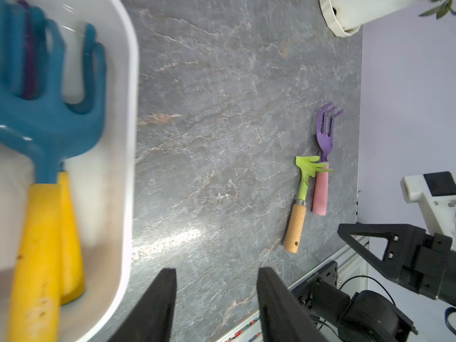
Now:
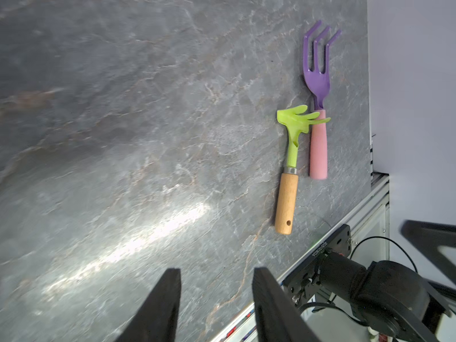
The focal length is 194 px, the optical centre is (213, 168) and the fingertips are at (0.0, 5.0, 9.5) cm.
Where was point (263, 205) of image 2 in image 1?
[278, 226]
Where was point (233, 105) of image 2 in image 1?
[269, 146]
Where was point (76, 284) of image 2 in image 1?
[152, 251]
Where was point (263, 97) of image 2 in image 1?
[288, 145]
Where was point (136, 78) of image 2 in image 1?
[218, 117]
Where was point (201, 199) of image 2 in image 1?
[239, 209]
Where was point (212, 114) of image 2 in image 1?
[256, 149]
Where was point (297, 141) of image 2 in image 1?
[307, 182]
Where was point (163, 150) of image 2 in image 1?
[224, 167]
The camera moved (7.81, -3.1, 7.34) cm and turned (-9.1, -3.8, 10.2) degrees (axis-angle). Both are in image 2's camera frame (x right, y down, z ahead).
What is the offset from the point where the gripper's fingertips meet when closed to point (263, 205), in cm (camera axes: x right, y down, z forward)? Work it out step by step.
In image 1: (278, 226)
Lens distortion: small
With the camera's turn undone = (278, 226) rotated by (9.1, 3.8, -10.2) degrees = (297, 182)
Disparity in x = 297 - 263 = 34 px
Pixels from centre = 297 - 213 = 84 px
Depth = (focal length * move right - pixels from centre * move ahead) / disparity = (194 * 7.81 - 84 * 7.34) / 34 = (1515.14 - 616.56) / 34 = 898.58 / 34 = 26.4 cm
Right of the camera: about 6.8 cm
Down from the camera: about 4.8 cm
From the fingertips = (right, down, depth) - fingertips = (6.8, 4.8, 26.4) - (0.0, 5.0, 9.5) = (6.8, -0.2, 16.9) cm
If I closed now, would that point be between the fingertips? no
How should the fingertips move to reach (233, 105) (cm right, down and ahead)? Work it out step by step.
In image 1: (269, 146)
Lens distortion: small
With the camera's turn undone = (269, 146) rotated by (9.1, 3.8, -10.2) degrees = (278, 102)
Disparity in x = 278 - 233 = 45 px
Pixels from centre = 278 - 213 = 65 px
Depth = (focal length * move right - pixels from centre * move ahead) / disparity = (194 * 7.81 - 65 * 7.34) / 45 = (1515.14 - 477.1) / 45 = 1038.04 / 45 = 23.1 cm
Right of the camera: about 2.4 cm
Down from the camera: about -7.0 cm
From the fingertips = (right, down, depth) - fingertips = (2.4, -7.0, 23.1) - (0.0, 5.0, 9.5) = (2.4, -12.0, 13.6) cm
If I closed now, would that point be between the fingertips? no
